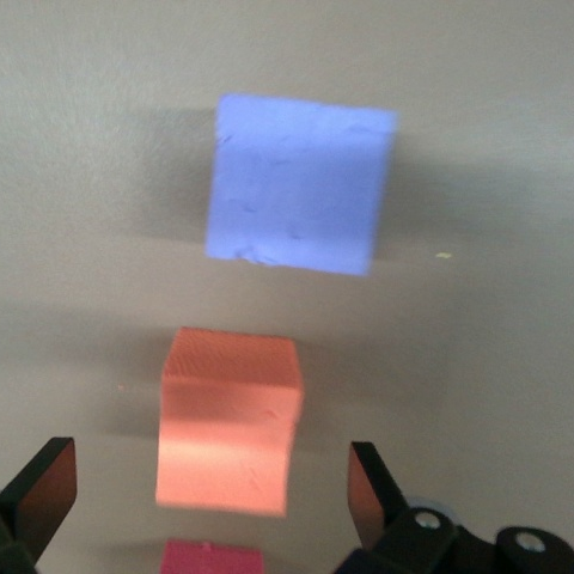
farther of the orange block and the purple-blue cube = the orange block
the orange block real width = 0.057 meters
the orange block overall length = 0.083 meters
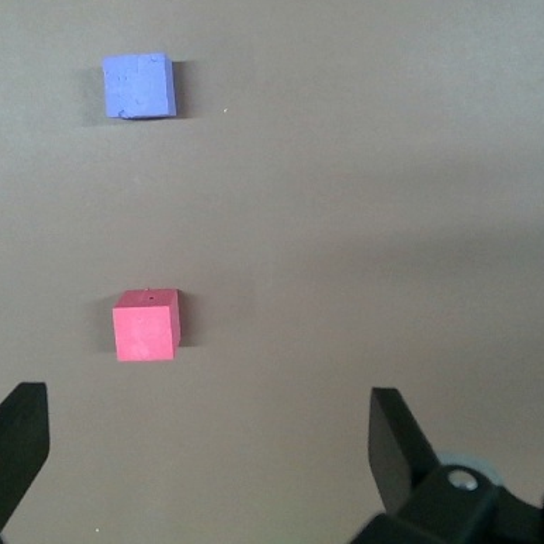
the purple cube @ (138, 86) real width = 0.067 meters
